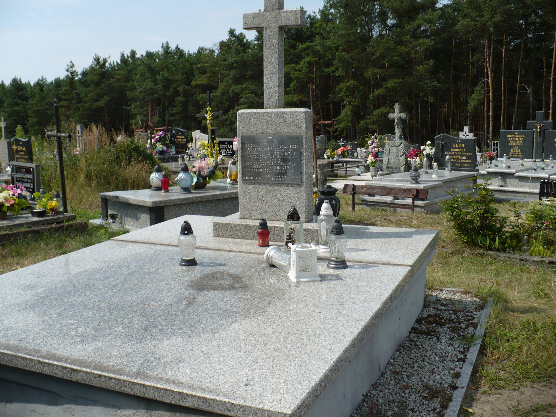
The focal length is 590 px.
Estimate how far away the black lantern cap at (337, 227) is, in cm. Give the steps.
Endpoints: (337, 218), (337, 235)
Real size: about 9.5 cm
Size in pixels = 235 - 218 = 17 px
Distance from the camera = focal length * real size / size in pixels = 590 * 9.5 / 17 = 329.7 cm
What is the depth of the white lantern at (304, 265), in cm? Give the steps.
Endpoints: (304, 243), (304, 281)
Real size: about 20.2 cm
Size in pixels = 281 - 243 = 38 px
Distance from the camera = focal length * real size / size in pixels = 590 * 20.2 / 38 = 313.6 cm
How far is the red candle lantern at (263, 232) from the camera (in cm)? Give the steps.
Endpoints: (263, 218), (263, 246)
Real size: about 20.3 cm
Size in pixels = 246 - 218 = 28 px
Distance from the camera = focal length * real size / size in pixels = 590 * 20.3 / 28 = 427.8 cm
